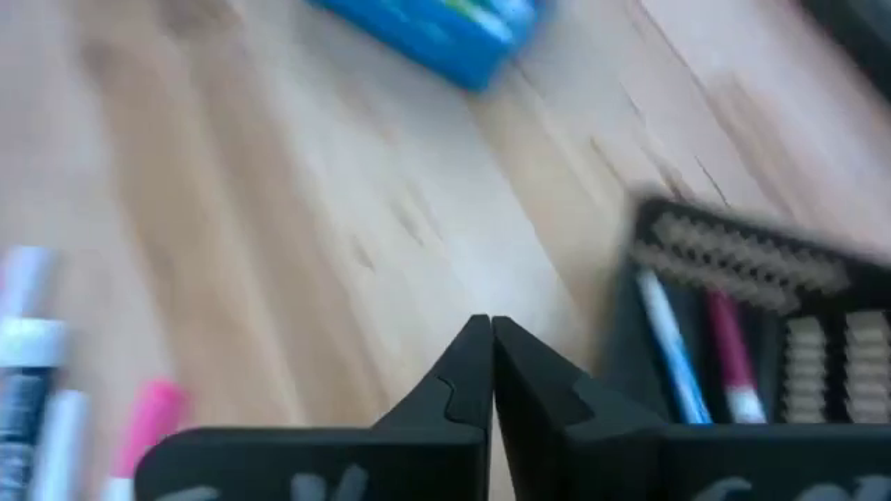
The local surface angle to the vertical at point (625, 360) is 87°.
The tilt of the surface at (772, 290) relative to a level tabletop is 75°.
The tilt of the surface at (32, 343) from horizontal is 57°.
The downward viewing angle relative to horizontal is 72°.
